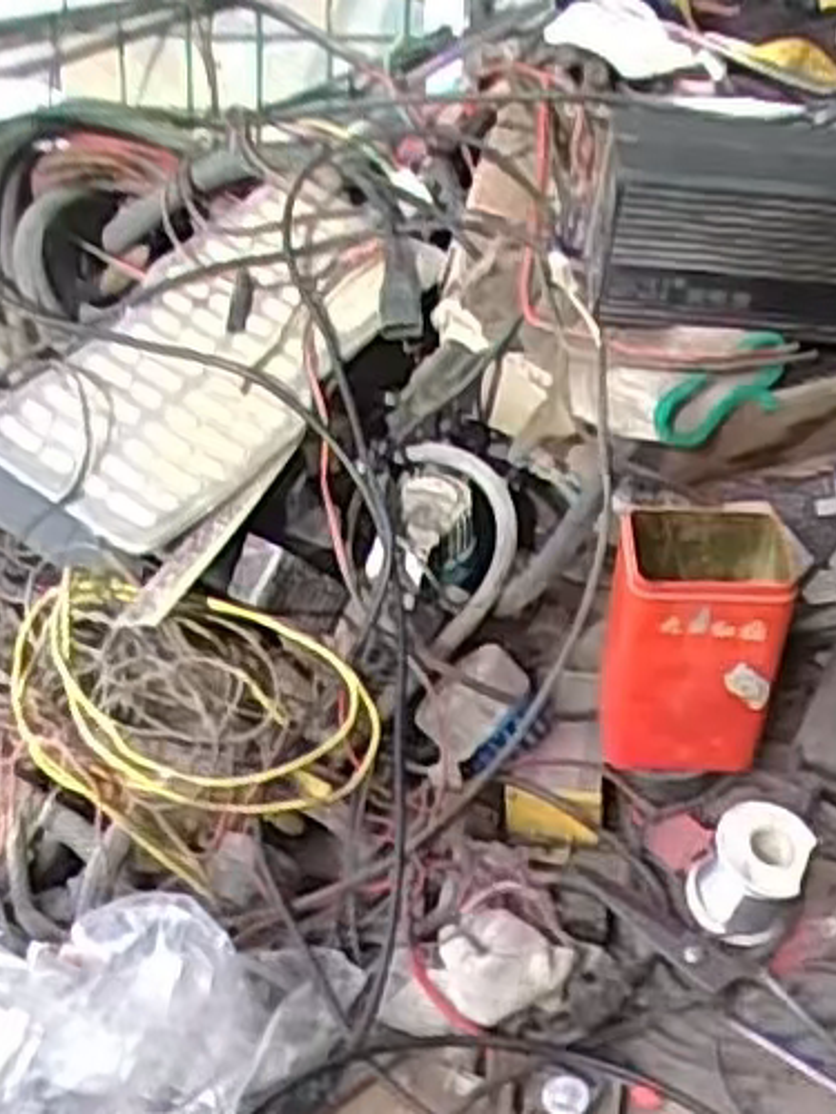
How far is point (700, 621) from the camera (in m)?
0.709
